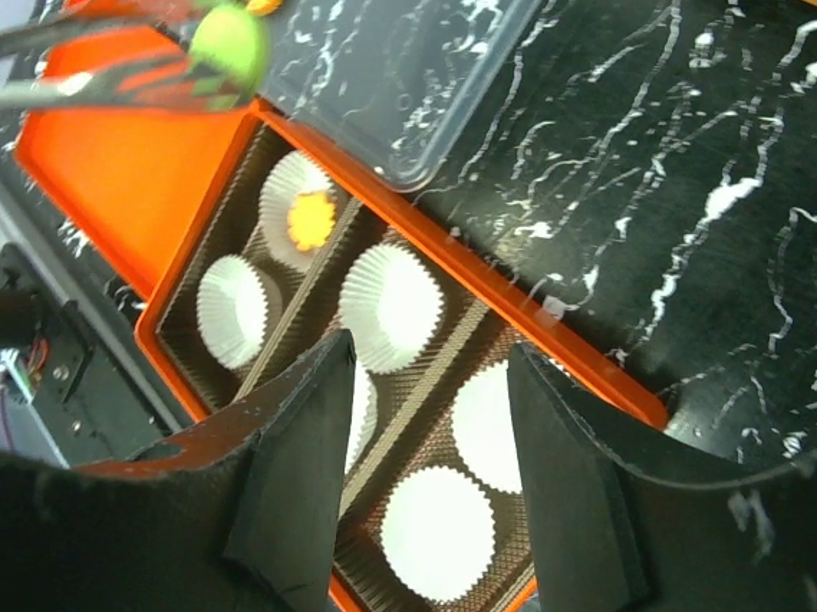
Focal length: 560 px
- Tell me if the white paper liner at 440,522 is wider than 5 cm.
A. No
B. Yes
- B.
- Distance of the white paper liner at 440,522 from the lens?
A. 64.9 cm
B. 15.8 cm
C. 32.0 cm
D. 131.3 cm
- C.
